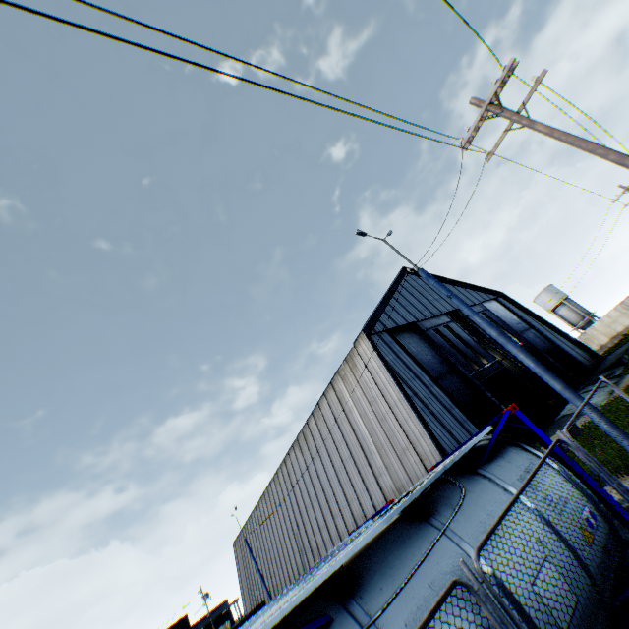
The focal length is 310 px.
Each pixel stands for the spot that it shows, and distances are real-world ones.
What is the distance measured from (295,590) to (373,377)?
1625cm

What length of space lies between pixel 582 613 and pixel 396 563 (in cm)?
251

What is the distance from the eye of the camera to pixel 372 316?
23.0 meters

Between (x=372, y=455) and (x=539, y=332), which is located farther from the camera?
(x=539, y=332)

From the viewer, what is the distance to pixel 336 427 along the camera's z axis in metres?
23.7

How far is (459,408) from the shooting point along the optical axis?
61.6 ft

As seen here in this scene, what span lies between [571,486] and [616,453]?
781 centimetres

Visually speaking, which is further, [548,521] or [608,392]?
[608,392]

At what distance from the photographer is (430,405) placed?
1838cm

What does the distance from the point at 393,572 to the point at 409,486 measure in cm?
1561

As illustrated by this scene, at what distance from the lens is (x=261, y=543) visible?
38.0m

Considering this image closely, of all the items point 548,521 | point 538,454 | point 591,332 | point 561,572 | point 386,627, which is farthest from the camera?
point 591,332

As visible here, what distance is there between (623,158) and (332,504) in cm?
2551

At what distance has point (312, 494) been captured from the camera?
27.0 m

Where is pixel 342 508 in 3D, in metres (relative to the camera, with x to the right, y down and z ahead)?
(2.05, 14.20, 23.02)

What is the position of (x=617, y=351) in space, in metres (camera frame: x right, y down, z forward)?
(27.72, 3.37, 28.75)

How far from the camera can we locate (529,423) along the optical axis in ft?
20.6

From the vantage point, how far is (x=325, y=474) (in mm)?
24828

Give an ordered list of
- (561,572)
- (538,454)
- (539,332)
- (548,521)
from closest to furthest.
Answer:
1. (561,572)
2. (548,521)
3. (538,454)
4. (539,332)

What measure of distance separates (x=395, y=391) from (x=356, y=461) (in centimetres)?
674

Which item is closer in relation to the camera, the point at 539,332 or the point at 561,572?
the point at 561,572

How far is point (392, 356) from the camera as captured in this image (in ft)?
67.5

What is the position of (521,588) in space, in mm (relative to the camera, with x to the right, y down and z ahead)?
(2350, 3109, 3572)
